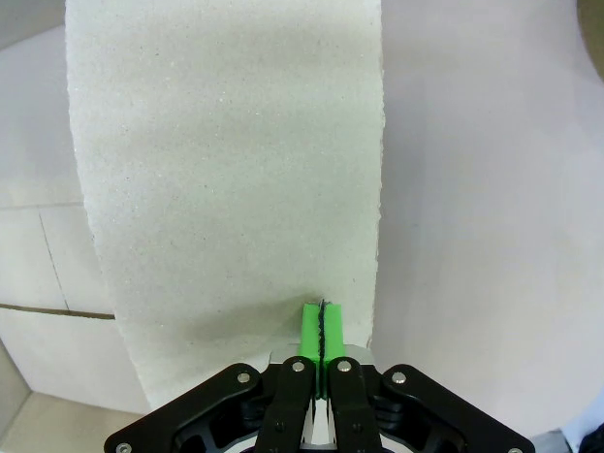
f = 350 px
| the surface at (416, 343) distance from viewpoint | 25.3 cm |
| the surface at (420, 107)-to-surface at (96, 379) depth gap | 7.6 cm |
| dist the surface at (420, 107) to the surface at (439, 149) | 2.9 cm |
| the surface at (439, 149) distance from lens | 20.2 cm |
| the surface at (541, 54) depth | 17.7 cm |
